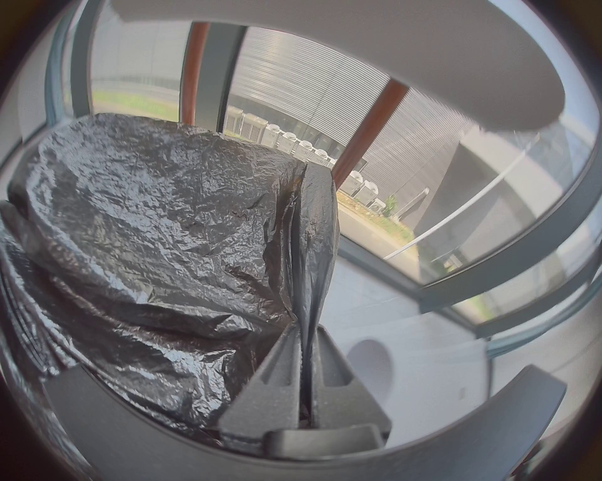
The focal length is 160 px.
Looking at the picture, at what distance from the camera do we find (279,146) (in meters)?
0.545
